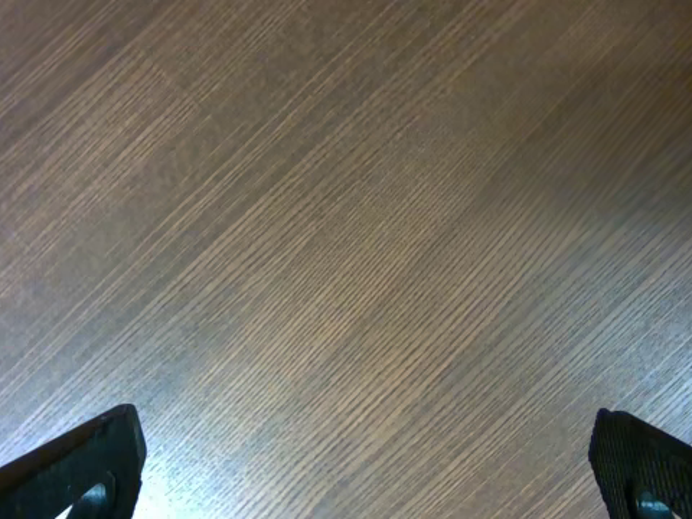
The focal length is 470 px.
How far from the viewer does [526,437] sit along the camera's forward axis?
23.8 centimetres

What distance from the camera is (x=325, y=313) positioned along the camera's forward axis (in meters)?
0.254

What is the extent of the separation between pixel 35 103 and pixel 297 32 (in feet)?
0.514

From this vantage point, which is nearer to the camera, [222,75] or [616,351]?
[616,351]

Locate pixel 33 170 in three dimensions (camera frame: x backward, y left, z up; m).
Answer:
(-0.278, 0.177, 0.050)

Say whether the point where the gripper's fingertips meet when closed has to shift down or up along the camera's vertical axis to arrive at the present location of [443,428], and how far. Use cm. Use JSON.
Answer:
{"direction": "down", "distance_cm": 5.5}

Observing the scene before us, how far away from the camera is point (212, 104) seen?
0.877ft

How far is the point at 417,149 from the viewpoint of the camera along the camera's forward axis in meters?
0.252

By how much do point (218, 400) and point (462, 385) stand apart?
5.17 inches

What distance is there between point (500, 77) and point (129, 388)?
266 millimetres

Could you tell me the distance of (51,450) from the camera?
0.074 m

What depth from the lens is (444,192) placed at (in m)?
0.249

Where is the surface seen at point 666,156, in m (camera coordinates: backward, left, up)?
(-0.237, -0.172, 0.055)

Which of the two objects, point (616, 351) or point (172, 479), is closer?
point (616, 351)

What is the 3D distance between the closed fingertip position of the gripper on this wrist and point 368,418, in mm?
162

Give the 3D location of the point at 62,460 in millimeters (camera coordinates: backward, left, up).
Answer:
(-73, 42, -30)

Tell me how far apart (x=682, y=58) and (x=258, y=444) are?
1.018 feet

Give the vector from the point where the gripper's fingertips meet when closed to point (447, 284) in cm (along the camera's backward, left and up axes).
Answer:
(-15.2, -4.8, 2.1)

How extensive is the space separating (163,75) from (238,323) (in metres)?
0.147

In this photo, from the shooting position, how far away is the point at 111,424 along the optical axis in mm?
86

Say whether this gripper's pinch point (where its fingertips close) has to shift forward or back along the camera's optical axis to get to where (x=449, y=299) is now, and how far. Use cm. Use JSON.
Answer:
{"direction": "forward", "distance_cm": 15.2}

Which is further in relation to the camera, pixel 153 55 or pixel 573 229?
pixel 153 55

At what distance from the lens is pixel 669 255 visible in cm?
23.4

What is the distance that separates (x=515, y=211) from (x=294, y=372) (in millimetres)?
147

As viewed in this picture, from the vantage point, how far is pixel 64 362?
0.885 feet
